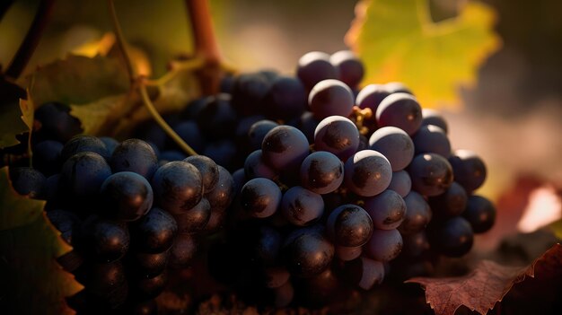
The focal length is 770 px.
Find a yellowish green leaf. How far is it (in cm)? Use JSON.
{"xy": [78, 80], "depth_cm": 28.6}
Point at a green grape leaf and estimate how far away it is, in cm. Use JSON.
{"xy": [133, 105], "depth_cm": 28.9}
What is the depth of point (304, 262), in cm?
23.3
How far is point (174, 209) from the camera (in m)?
0.23
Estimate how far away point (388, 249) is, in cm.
24.2
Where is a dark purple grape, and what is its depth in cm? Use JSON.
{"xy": [177, 187], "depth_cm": 22.4}
